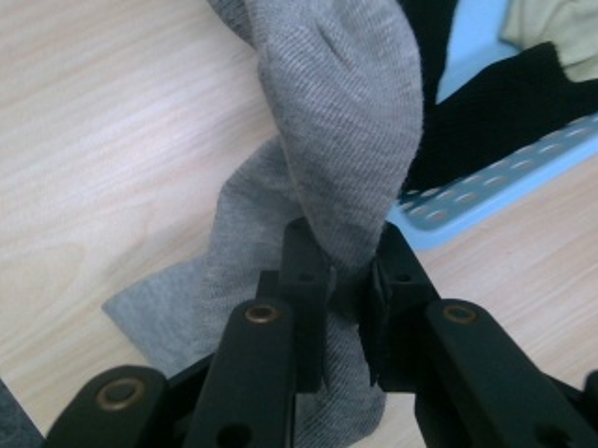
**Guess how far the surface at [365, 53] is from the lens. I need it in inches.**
about 3.4 in

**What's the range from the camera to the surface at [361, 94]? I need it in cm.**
about 8.4 cm

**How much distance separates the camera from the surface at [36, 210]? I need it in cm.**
about 20.7 cm

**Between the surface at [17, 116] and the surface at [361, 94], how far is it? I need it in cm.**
about 19.4 cm

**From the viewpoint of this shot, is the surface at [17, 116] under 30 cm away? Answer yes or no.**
yes

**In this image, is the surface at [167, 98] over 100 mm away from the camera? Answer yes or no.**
yes

